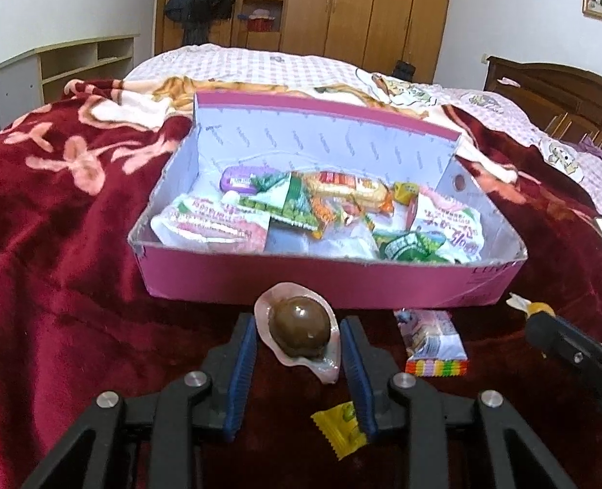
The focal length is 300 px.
Q: I'd like the distance from the camera to the point at (129, 309).
A: Approx. 165 mm.
Q: What's the z-distance of the point at (87, 358) from the camera?
A: Approx. 131 mm.
Q: What's the depth of the point at (416, 21) in this frame?
A: Approx. 2165 mm.
Q: Find the distance between the point at (390, 94) and the camera.
A: Approx. 837 mm.
Q: Can you tell how much farther the camera is from the point at (121, 165) than from the point at (260, 302)?
A: Approx. 137 mm.
Q: How much distance separates the camera from the point at (469, 379)?
A: Approx. 160 mm.
